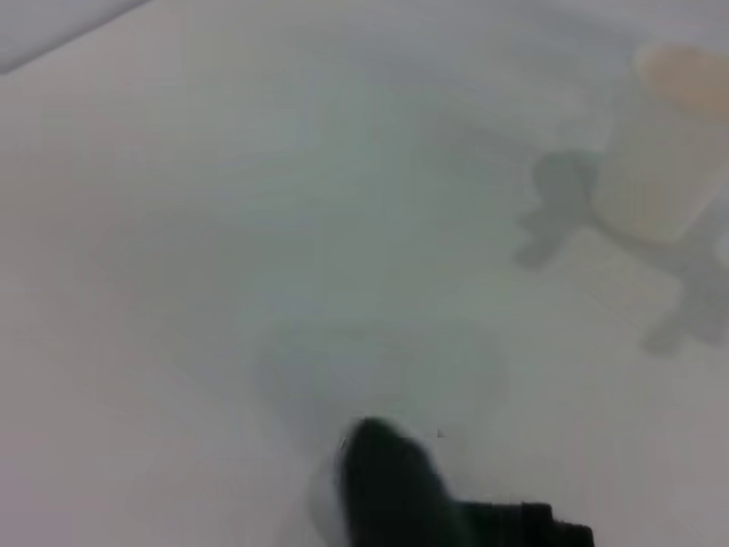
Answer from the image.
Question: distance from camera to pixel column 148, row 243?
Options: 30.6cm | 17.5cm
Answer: 30.6cm

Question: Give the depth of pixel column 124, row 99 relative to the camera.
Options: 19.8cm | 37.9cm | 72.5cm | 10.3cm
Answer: 37.9cm

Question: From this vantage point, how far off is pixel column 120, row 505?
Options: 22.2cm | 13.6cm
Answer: 22.2cm

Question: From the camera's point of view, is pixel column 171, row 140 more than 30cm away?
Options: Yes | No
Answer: Yes

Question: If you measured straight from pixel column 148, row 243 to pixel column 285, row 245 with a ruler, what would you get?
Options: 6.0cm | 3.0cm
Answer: 6.0cm

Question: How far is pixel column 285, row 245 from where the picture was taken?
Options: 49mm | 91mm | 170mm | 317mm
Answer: 317mm

